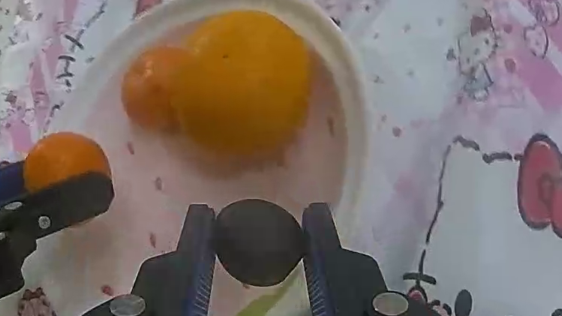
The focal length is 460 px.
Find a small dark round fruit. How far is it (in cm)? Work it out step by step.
Location: (260, 241)
Endpoints: (256, 286), (262, 199)
Apparent span = √((262 − 256)² + (286 − 199)²) = 87 px
Actual span ≈ 2.4 cm
Distance = focal length × actual span ÷ apparent span = 460 × 2.4 ÷ 87 = 12.7 cm
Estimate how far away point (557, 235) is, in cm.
13.0
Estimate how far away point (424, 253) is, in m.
0.15
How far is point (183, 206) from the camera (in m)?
0.23
